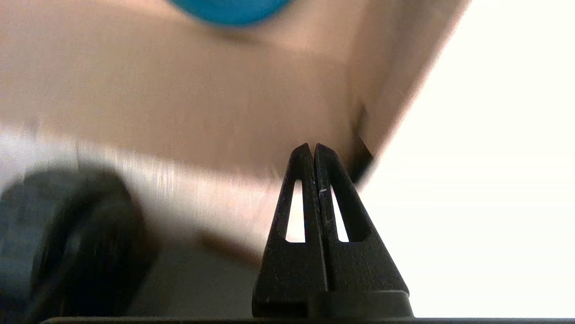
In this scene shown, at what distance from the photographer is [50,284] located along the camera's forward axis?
225 mm

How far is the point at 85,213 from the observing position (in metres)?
0.269

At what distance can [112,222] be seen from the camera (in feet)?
0.965

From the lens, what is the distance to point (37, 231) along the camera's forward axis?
228 mm

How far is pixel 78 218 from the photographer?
0.862 feet

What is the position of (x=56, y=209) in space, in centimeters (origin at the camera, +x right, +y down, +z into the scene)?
(-19.5, 3.8, 23.9)

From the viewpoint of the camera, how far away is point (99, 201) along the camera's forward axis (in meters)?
0.286

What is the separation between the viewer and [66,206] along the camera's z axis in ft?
0.808

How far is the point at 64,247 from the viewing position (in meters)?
0.247

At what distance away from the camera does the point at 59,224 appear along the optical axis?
24.1cm

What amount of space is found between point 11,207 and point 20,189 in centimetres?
1.5

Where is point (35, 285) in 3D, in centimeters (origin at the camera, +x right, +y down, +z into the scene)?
(-19.4, 9.2, 21.9)

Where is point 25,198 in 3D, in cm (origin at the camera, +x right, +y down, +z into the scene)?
(-21.7, 2.8, 23.5)
